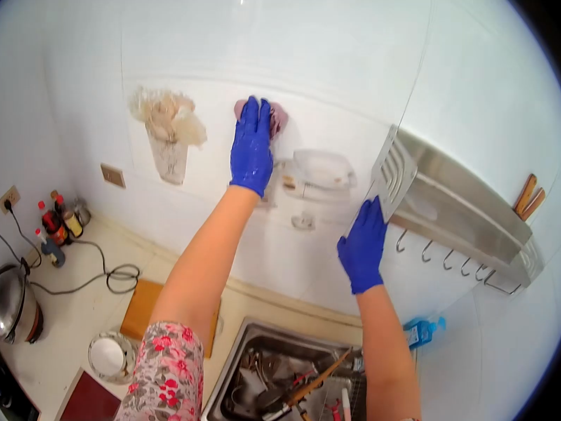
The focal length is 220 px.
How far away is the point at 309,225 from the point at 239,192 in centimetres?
21.5

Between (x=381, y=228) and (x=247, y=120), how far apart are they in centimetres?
32.1

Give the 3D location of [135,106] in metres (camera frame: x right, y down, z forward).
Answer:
(-0.334, -0.252, 0.382)

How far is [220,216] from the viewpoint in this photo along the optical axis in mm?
307

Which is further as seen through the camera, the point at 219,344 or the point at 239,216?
the point at 219,344

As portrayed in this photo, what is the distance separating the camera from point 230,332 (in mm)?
626

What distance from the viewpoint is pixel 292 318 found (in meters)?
0.714

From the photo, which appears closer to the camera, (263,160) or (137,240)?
(263,160)

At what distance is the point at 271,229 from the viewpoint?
53.9 cm

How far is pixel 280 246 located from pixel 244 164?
285 millimetres

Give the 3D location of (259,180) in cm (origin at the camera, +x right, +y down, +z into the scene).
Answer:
(-3.4, -4.8, 35.0)

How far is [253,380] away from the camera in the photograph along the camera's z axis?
617 mm

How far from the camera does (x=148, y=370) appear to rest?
153mm

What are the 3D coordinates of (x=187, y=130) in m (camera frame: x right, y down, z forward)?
(-0.193, -0.172, 0.408)

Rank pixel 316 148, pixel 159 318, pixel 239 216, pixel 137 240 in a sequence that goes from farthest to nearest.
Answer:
pixel 137 240 > pixel 316 148 > pixel 239 216 > pixel 159 318

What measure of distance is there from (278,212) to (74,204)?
96.4cm

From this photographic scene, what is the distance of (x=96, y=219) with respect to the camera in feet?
2.466

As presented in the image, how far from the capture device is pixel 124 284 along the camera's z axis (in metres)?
0.624

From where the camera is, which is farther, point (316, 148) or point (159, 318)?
point (316, 148)

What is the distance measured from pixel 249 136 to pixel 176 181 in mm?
276

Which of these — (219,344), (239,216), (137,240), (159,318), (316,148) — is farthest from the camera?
(137,240)

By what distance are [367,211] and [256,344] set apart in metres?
0.708

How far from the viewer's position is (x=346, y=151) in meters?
0.372
